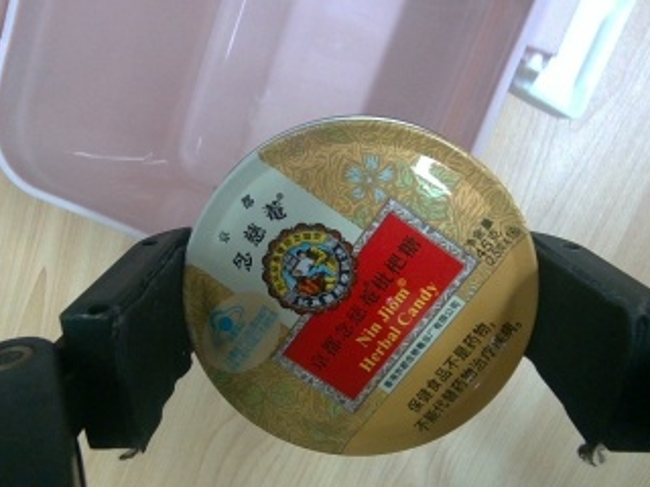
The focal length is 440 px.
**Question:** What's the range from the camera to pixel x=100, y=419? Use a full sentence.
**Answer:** Seen from the camera, pixel x=100, y=419 lies at a depth of 6.9 cm.

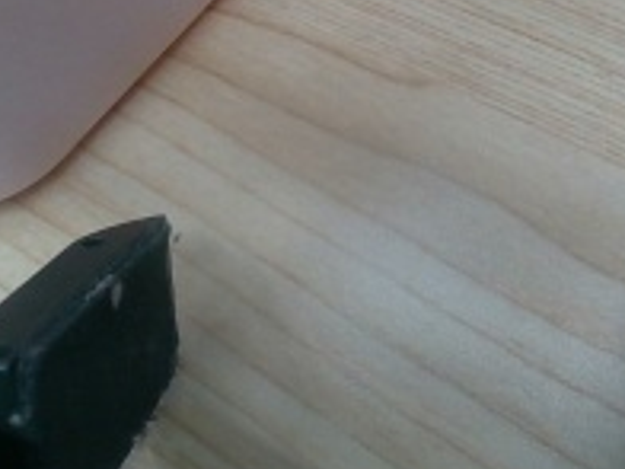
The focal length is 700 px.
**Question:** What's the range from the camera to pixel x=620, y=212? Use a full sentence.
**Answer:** Seen from the camera, pixel x=620, y=212 lies at a depth of 13.6 cm.

